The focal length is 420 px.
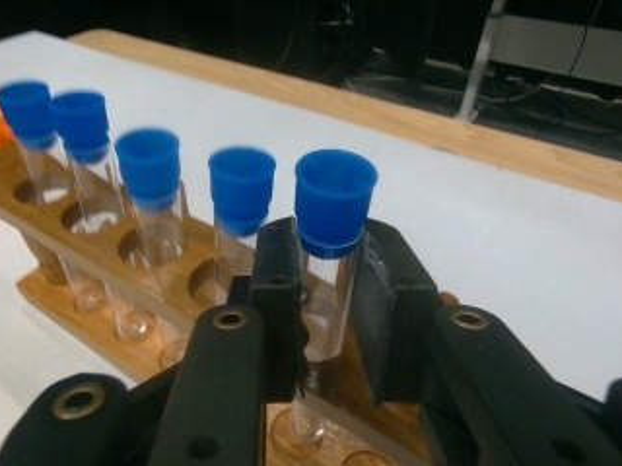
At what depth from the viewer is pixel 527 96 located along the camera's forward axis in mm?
1863

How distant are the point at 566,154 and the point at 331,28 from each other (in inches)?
59.70

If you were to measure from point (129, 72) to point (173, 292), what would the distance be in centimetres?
41.0

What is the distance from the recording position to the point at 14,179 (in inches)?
6.31

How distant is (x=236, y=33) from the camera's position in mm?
1453

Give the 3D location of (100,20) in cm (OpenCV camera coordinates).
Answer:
(-69.3, -69.9, 133.4)

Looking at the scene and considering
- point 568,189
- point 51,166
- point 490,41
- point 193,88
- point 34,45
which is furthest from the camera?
point 490,41

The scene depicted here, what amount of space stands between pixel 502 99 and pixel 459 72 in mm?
321

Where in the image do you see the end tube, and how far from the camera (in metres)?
[329,253], 0.076 metres

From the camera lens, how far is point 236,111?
38.6cm

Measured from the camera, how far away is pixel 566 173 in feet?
1.19

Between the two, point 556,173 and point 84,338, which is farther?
point 556,173

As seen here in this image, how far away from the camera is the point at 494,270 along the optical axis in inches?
9.87

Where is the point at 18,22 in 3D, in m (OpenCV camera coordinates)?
(-0.793, -0.573, 1.086)

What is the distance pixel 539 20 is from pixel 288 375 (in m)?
1.67

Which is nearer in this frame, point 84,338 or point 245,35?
point 84,338

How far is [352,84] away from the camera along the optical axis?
193.4cm

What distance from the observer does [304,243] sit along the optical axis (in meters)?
0.08

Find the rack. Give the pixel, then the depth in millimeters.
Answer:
(115, 266), 129 millimeters
